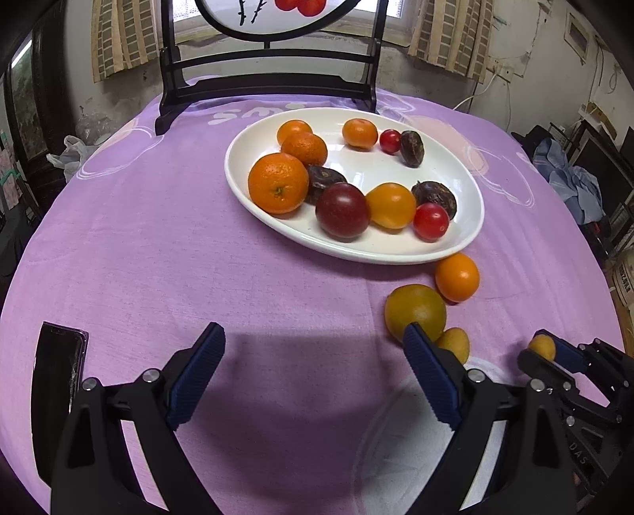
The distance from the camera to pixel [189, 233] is 18.1 centimetres.
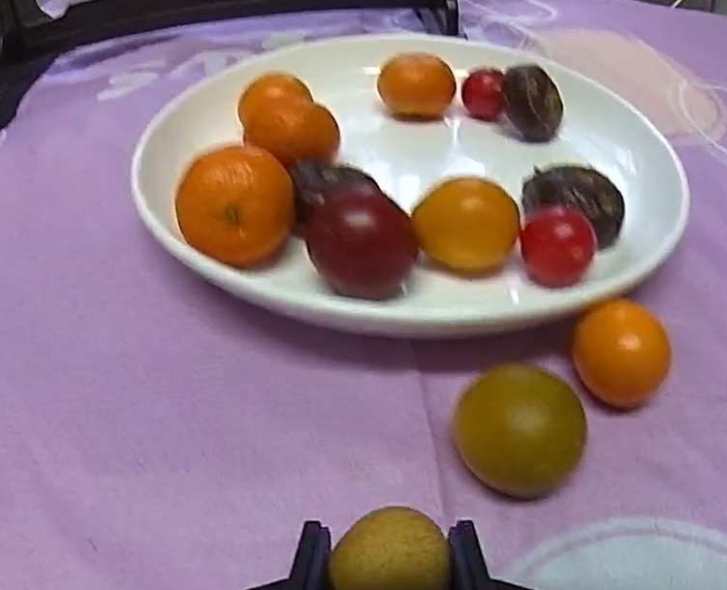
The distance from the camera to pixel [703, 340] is 21.8 centimetres.
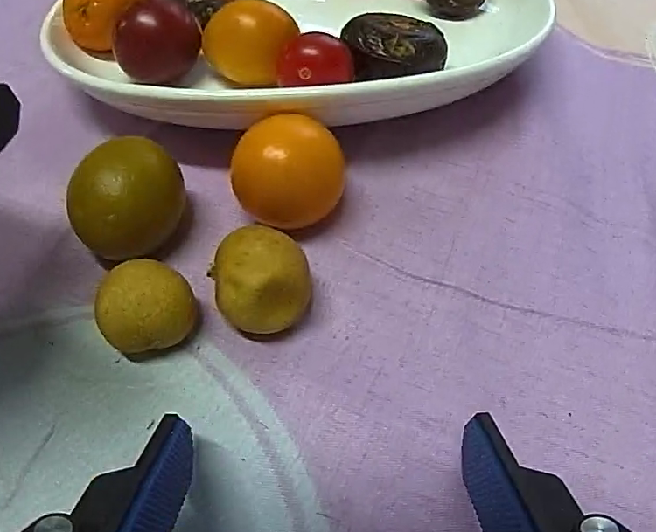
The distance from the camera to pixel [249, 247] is 13.8 centimetres.
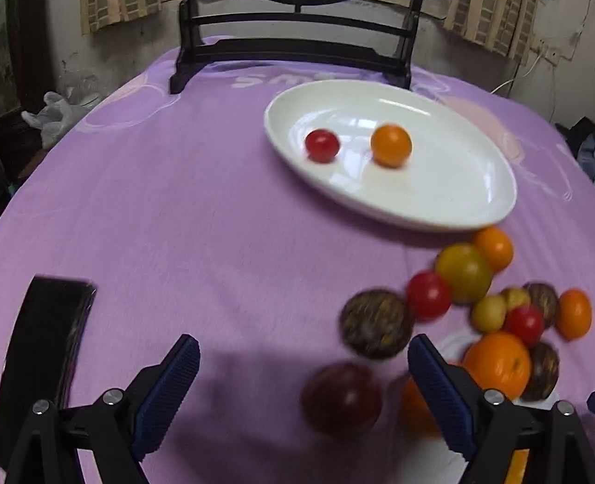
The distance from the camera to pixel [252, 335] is 15.2 centimetres.
